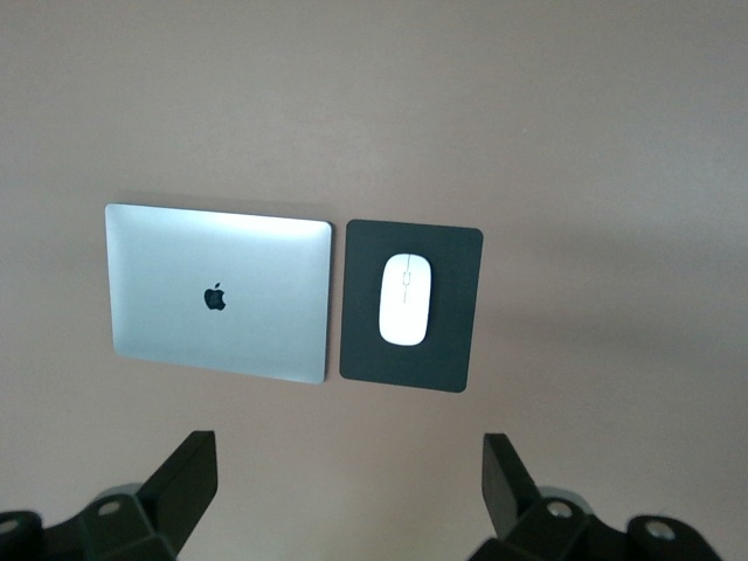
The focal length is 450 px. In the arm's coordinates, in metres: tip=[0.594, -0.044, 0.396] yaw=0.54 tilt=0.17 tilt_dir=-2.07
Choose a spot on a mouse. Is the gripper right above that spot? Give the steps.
Mouse: pixel (406, 299)
Spot straight below the gripper: (416, 281)
Offset right in the picture ≈ -0.012 m
Offset up in the picture ≈ -0.022 m
Picture right, in the arm's axes = (cos(yaw), sin(yaw)) = (cos(0.54), sin(0.54)) = (0.858, 0.514)
Picture up, in the arm's axes = (-sin(yaw), cos(yaw)) = (-0.514, 0.858)
Move = offset right × picture right + offset up × picture up = -0.012 × (0.858, 0.514) + (-0.022) × (-0.514, 0.858) = (0.001, -0.025) m
Target = tip + move = (0.594, -0.044) + (0.001, -0.025) = (0.595, -0.069) m
Length of the move = √(0.001² + (-0.025)²) = 0.025 m
Lined up (within 0.02 m)? 0.025 ≥ 0.02, so no
